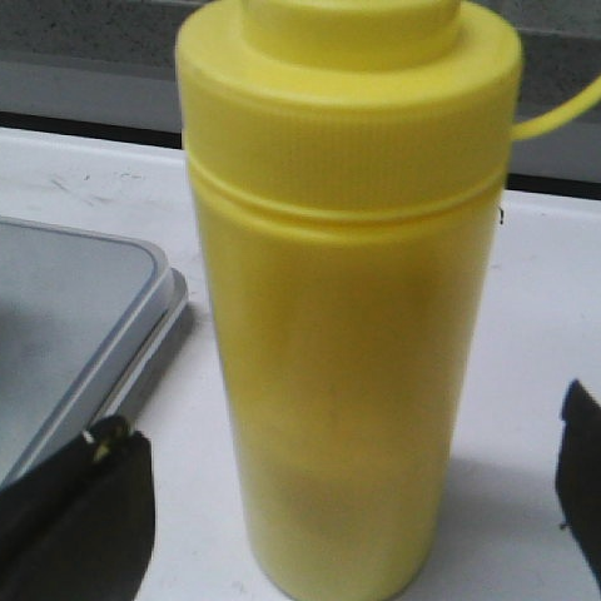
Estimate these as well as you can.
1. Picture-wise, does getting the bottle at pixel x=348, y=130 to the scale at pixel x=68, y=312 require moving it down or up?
down
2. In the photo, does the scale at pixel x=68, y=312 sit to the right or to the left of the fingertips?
left
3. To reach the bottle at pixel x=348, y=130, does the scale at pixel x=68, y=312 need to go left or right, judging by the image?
right
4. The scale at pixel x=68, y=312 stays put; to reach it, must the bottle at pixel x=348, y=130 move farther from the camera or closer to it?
farther
